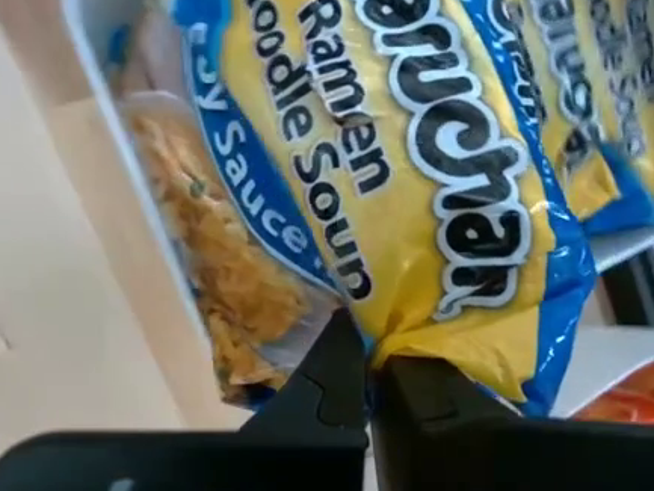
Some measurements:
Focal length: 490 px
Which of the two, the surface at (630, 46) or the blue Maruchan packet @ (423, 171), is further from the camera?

The surface at (630, 46).

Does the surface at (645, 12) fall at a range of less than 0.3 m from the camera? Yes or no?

Yes.

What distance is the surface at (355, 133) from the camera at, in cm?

8.5 cm.

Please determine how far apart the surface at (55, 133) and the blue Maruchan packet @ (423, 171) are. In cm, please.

16.0 cm.

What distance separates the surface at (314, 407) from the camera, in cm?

6.4 cm.

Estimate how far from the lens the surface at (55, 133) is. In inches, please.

7.2 in.

